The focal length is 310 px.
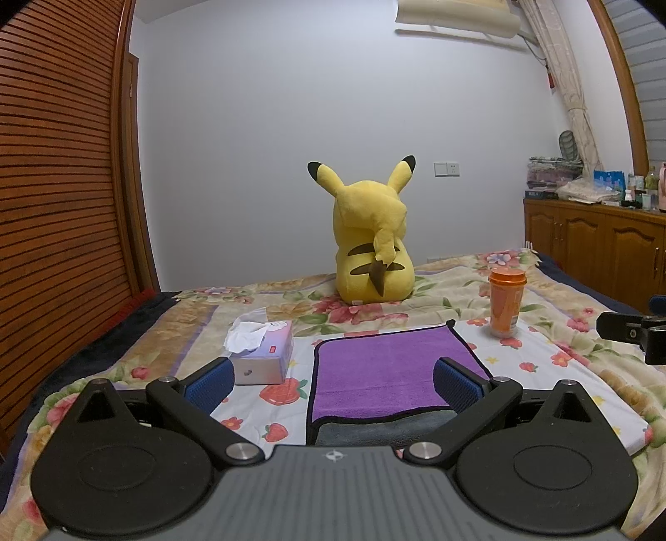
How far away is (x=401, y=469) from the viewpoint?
0.176 feet

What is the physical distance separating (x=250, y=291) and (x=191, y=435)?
107.5 centimetres

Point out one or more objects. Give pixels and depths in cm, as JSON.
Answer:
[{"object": "bed", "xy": [553, 353], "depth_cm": 47.3}, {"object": "purple towel", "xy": [387, 372], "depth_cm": 50.8}]

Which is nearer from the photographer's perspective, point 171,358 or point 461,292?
point 171,358

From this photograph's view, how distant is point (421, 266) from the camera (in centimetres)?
117.1

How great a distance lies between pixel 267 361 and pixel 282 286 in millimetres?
652

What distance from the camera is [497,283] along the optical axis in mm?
549

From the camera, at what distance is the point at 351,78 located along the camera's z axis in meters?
1.59

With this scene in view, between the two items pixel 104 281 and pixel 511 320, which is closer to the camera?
pixel 511 320

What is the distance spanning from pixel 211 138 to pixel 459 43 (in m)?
1.79

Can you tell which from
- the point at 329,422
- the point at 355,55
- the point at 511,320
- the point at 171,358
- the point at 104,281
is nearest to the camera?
the point at 329,422

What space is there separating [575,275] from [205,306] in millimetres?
1857

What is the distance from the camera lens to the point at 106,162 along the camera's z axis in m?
0.72

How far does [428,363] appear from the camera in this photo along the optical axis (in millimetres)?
519

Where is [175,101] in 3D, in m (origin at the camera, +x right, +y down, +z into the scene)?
(-1.049, -1.219, 1.554)

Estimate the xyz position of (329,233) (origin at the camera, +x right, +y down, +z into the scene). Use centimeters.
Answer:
(-4.4, -33.0, 186.2)

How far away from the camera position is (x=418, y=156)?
1.75 m

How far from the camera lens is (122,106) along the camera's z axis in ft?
2.38
